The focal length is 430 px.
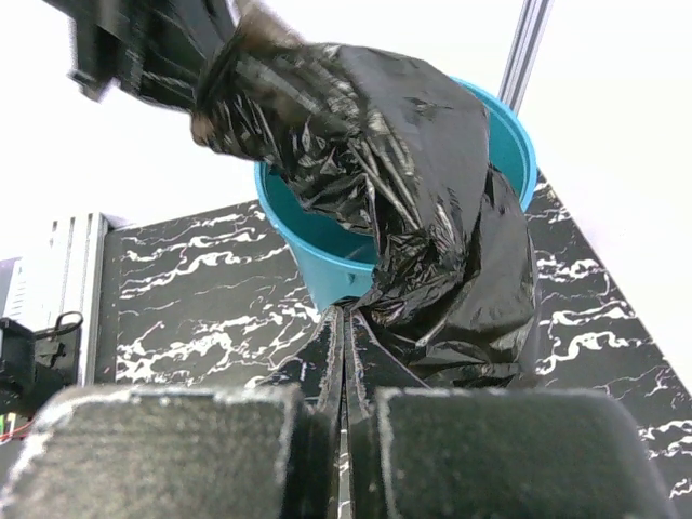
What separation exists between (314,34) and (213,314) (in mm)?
408

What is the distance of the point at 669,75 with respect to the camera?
0.435 meters

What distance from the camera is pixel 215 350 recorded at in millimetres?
579

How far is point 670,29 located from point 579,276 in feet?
1.023

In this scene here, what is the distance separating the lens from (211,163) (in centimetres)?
69.5

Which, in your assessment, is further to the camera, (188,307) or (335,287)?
(188,307)

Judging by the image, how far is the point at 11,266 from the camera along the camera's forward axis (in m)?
0.672

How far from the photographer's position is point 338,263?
31.5cm

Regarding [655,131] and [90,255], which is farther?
[90,255]

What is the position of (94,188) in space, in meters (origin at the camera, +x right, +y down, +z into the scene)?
(-0.415, -0.122, 0.681)

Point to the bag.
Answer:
(400, 162)

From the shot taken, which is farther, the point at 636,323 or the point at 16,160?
the point at 16,160

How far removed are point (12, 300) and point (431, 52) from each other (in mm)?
734

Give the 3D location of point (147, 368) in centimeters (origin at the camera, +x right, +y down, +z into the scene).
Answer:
(-27.5, 14.1, 57.2)

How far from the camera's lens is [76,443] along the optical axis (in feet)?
0.105

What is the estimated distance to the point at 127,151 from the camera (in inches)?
25.17

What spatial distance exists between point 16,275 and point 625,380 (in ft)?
2.928

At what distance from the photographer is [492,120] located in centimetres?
40.8

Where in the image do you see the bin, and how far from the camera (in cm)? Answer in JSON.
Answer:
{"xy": [325, 271], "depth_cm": 35.3}
